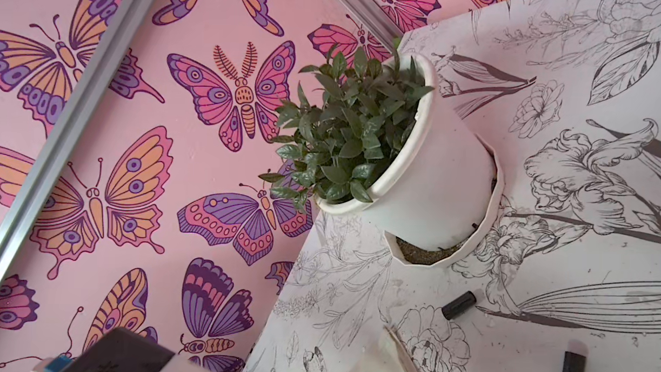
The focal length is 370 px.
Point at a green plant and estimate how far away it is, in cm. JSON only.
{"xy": [344, 145], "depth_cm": 33.0}
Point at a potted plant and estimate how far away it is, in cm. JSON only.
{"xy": [419, 193], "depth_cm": 32.9}
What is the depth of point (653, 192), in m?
0.280
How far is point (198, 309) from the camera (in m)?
0.682
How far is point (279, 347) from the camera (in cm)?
60.3
